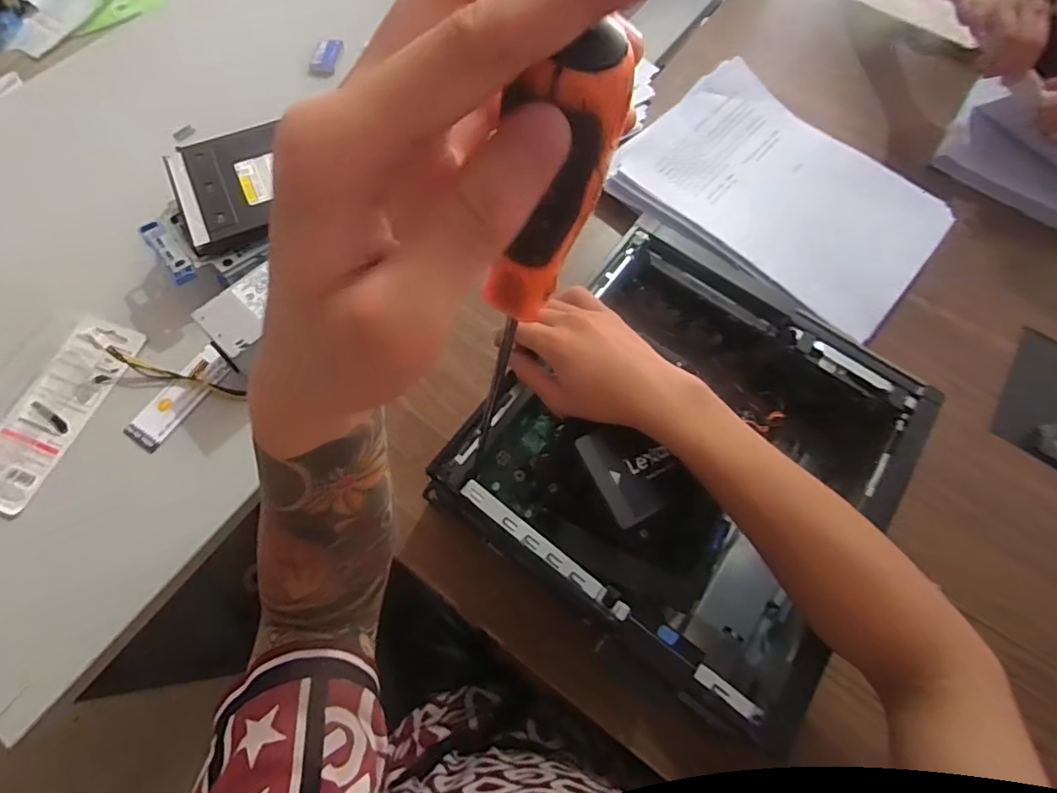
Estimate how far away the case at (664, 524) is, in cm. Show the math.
Opposite edges: (444, 444), (828, 661)
True span ≈ 37.0 cm
Apparent span = sqrt((828 - 444)^2 + (661 - 444)^2) = 441 px
Focal length ≈ 560 px
Distance from the camera = focal length * true span / apparent span = 560 * 37.0 / 441 = 47.0 cm
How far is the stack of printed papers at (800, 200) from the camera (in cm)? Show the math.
Opposite edges: (659, 118), (907, 291)
True span ≈ 32.9 cm
Apparent span = sqrt((907 - 659)^2 + (291 - 118)^2) = 302 px
Distance from the camera = focal length * true span / apparent span = 560 * 32.9 / 302 = 61.0 cm
